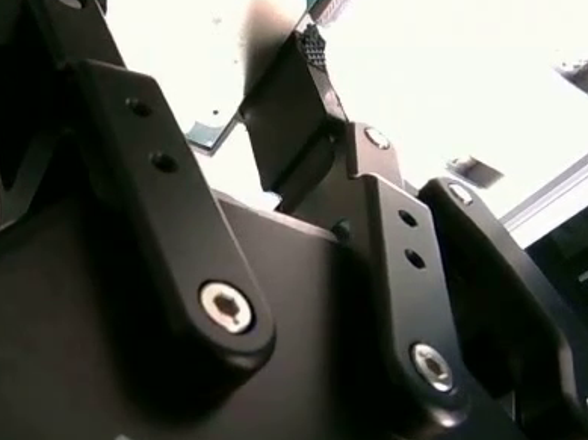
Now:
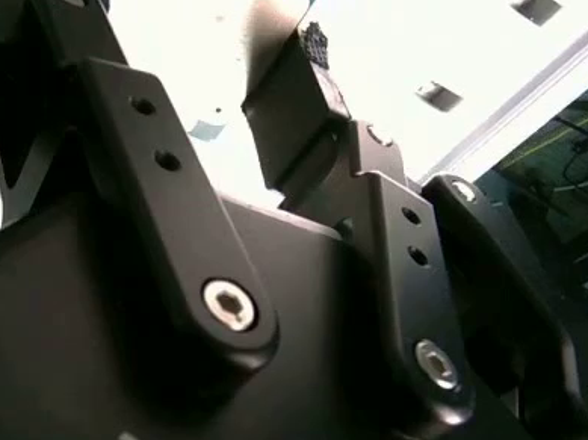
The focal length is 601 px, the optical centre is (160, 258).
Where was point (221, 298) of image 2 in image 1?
moved
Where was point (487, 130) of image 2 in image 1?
[531, 206]
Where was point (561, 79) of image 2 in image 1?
out of view
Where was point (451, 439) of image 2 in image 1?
on the gripper
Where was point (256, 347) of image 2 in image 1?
on the gripper
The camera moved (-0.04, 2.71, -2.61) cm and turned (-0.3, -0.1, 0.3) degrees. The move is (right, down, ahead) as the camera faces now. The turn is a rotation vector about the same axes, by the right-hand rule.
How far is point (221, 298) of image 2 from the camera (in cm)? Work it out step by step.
Match in image 1: it moved, so can't triangulate
Depth ≈ 7.7 cm
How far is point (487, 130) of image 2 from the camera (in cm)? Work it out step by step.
Match in image 1: (531, 206)
Lens distortion: small
Corrected for the turn = (531, 206) rotated by (0.3, 0.1, -0.3) degrees = (532, 201)
Shift in y = 201 - 130 = 71 px
Pixels from centre = 201 - 258 = -57 px
Depth = (focal length * move down - pixels from centre * move ahead) / shift = (601 * 2.71 - (-57) * (-2.61)) / 71 = (1628.71 - 148.77) / 71 = 1479.94 / 71 = 20.8 cm
